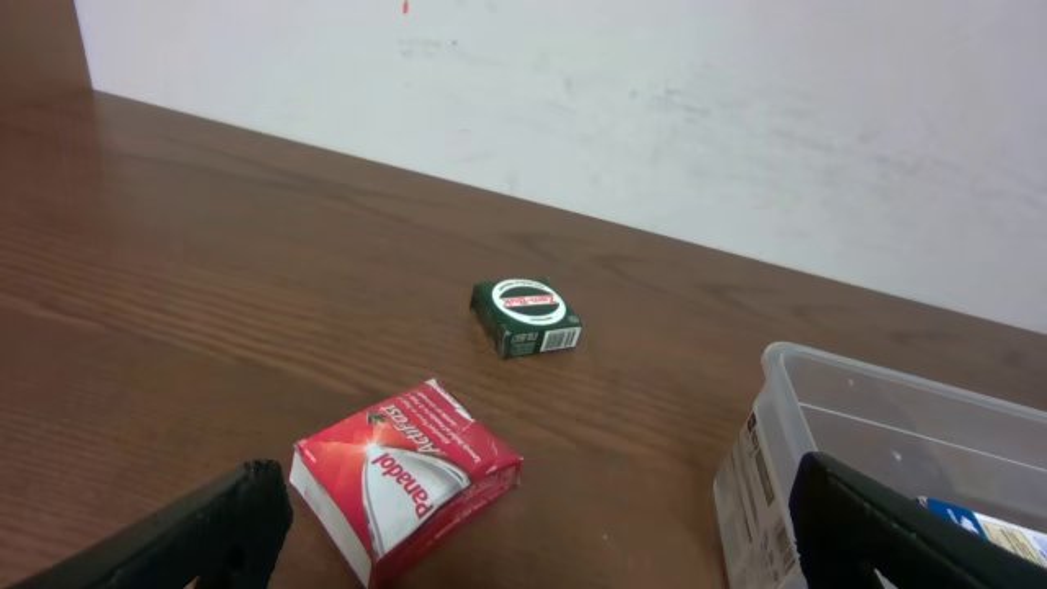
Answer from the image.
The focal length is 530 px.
Please work out how wide the green box at (529, 319) is. Report lengths in centimetres. Reply in plain English.
Answer: For the green box at (529, 319), the width is 6.7 cm.
What distance separates the container at (946, 442) from the camera, in centimetres? Reply in plain English.
Answer: The container at (946, 442) has a depth from the camera of 29.5 cm.
Which is closest to the camera between the red Panadol box at (404, 467) and the green box at (529, 319)? Reply in plain English.
Answer: In the depth comparison of the red Panadol box at (404, 467) and the green box at (529, 319), the closer one is the red Panadol box.
